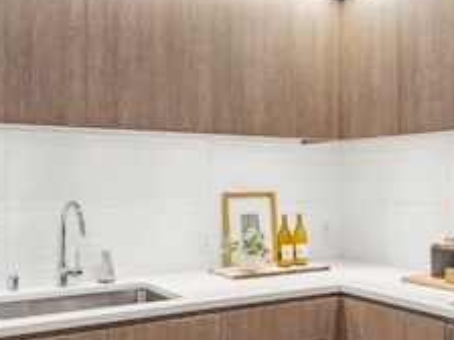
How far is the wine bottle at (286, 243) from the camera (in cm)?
316.2
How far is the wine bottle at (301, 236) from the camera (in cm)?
315.6
